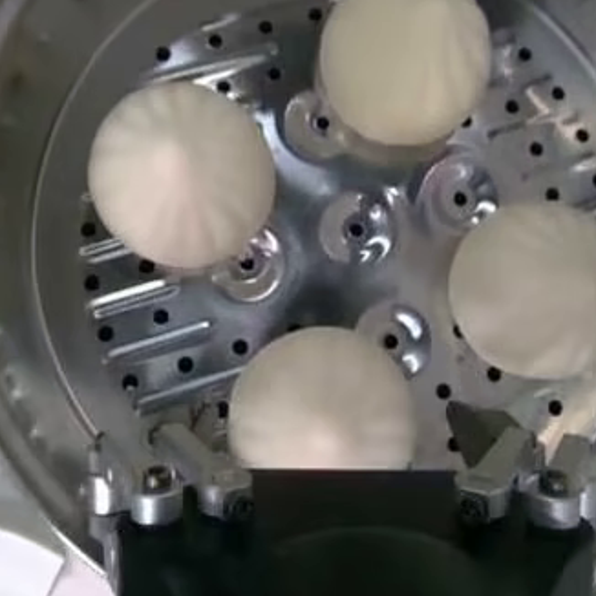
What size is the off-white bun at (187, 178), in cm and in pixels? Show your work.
Real size ~ 7.3 cm
Opposite edges: (97, 133), (265, 217)
Size in pixels = sqrt((265 - 97)**2 + (217 - 133)**2) = 188 px
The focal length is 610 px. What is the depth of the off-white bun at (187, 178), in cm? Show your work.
Depth = focal length * real size / size in pixels = 610 * 7.3 / 188 = 23.7 cm
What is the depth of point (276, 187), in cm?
27.1
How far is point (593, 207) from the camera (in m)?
0.274
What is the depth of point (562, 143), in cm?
27.7
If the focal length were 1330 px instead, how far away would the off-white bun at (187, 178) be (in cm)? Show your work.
Depth = focal length * real size / size in pixels = 1330 * 7.3 / 188 = 51.6 cm
